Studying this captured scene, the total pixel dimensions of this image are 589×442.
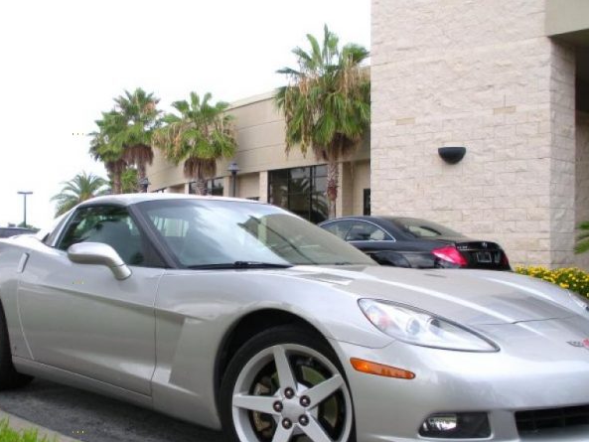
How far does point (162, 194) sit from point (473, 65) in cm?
1191

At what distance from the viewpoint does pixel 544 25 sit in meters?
13.8

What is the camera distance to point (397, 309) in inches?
110

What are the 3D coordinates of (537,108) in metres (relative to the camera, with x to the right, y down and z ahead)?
(4.73, -2.18, 13.88)

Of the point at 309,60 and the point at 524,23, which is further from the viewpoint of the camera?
the point at 309,60

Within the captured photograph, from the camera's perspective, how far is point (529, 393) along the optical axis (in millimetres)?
2565

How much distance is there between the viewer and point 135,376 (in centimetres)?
341

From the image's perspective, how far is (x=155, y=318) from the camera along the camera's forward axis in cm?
336

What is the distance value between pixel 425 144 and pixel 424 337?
13291 mm

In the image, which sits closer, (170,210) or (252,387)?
(252,387)

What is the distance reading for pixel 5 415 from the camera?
3.72 meters

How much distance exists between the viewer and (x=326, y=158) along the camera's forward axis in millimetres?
24072

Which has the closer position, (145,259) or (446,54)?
(145,259)

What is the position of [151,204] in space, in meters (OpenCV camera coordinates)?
(-0.82, -0.10, 4.03)

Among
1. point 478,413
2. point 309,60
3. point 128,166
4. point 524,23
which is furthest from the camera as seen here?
point 128,166

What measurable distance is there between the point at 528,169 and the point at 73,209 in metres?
11.1

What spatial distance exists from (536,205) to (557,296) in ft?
35.6

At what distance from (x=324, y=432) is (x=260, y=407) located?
0.99 ft

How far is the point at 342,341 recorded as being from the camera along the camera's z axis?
8.83 feet

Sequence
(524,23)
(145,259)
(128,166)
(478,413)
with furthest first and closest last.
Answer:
(128,166)
(524,23)
(145,259)
(478,413)

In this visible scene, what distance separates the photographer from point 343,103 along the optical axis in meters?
22.6

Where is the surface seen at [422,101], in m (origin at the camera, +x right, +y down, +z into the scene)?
(2.81, -2.62, 15.62)

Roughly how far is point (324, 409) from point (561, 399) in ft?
2.93
